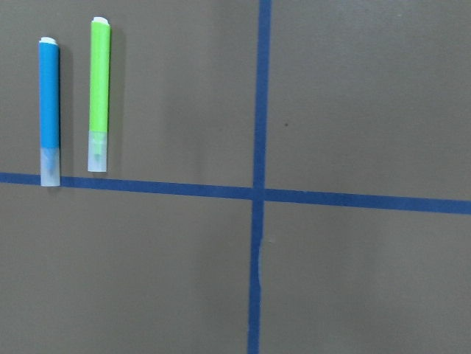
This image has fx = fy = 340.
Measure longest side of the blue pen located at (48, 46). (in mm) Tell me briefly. 134 mm, roughly.
